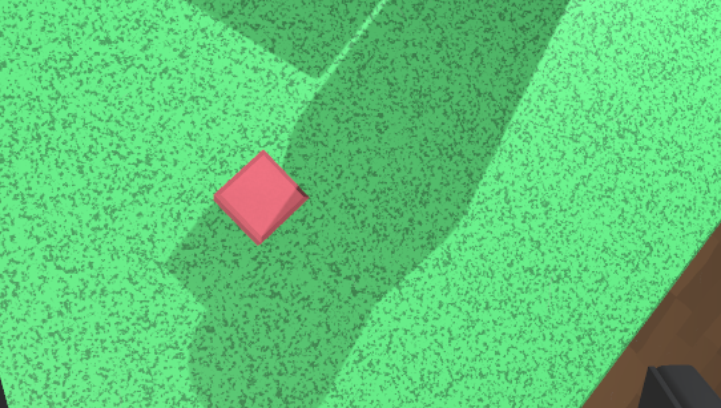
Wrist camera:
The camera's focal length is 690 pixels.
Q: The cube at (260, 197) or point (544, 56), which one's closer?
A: The cube at (260, 197)
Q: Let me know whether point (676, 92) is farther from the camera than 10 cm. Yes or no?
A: Yes
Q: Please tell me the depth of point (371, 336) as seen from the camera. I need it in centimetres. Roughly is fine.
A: About 22 cm
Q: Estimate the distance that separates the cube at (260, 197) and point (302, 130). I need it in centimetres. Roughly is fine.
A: About 3 cm
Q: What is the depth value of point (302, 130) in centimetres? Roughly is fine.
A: About 22 cm
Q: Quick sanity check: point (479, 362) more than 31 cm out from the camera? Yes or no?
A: No
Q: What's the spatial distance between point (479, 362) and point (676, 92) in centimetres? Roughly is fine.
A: About 12 cm
